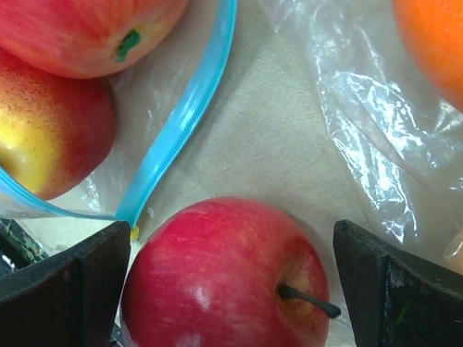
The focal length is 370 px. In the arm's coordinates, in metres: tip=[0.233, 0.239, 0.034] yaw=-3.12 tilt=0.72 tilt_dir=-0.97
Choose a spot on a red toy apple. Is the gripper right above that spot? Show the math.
Red toy apple: at (223, 333)
Spot straight below the gripper: (231, 227)
Offset right in the picture ~ 0.021 m (as if seen from straight overhead; perspective puts the point's pixel left of the landing spot)
Offset up in the picture ~ -0.010 m
Picture right, in the arm's axes = (cos(yaw), sin(yaw)) = (cos(-3.12), sin(-3.12)) = (-1.000, -0.022)
Picture up, in the arm's axes = (-sin(yaw), cos(yaw)) = (0.022, -1.000)
Move = offset right * picture right + offset up * picture up = 0.021 * (-1.000, -0.022) + (-0.010) * (0.022, -1.000) = (-0.021, 0.010) m
Goal = tip + move = (0.233, 0.239) + (-0.021, 0.010) = (0.212, 0.249) m
Length of the move = sqrt((-0.021)**2 + 0.010**2) = 0.023 m
Lined up (within 0.02 m)? 0.023 >= 0.02, so no
